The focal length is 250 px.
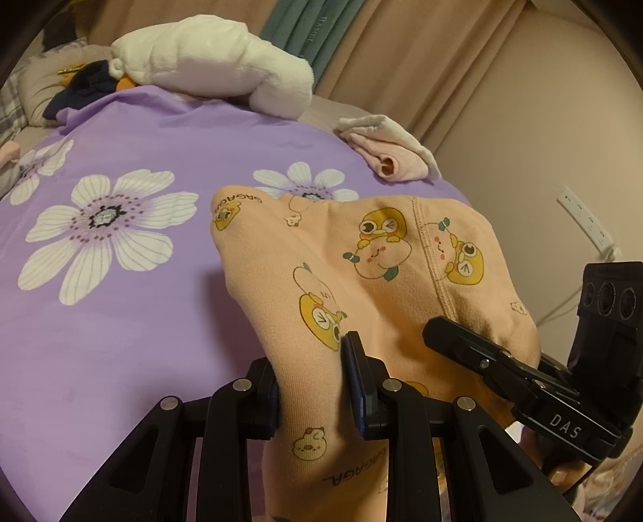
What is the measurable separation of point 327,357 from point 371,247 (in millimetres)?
85

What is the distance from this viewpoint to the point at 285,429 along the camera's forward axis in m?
0.07

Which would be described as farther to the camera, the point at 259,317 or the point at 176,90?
the point at 176,90

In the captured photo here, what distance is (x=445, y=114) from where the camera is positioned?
46.10 inches

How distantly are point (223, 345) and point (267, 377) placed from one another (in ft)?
0.44

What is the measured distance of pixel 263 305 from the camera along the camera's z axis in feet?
0.32

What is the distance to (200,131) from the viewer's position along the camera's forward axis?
1.316ft

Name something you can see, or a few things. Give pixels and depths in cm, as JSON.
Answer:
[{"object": "peach garment", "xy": [362, 257], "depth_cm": 15.4}, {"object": "bed", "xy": [121, 321], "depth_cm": 16.0}]

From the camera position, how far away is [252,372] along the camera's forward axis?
8.6 cm

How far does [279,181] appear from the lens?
427 millimetres

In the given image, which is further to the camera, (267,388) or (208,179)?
(208,179)

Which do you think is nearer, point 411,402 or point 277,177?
point 411,402

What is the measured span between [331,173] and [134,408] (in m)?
0.53

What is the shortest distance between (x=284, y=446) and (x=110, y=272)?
0.23 m

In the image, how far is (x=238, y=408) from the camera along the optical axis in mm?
67

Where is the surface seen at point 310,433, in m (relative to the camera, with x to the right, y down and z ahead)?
(-0.004, 0.057, 0.075)

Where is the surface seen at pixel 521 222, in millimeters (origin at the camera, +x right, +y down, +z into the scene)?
(959, -248, 872)

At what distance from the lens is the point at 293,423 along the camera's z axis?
7.6 centimetres
